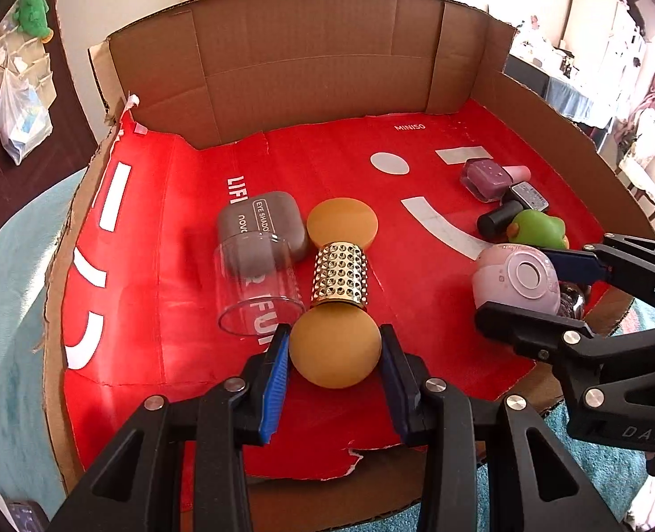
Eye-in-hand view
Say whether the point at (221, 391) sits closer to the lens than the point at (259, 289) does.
yes

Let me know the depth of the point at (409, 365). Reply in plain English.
Roughly 89mm from the viewpoint.

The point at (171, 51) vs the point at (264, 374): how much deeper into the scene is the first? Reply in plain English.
Around 47mm deeper.

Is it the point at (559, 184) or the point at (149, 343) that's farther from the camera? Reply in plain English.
Farther: the point at (559, 184)

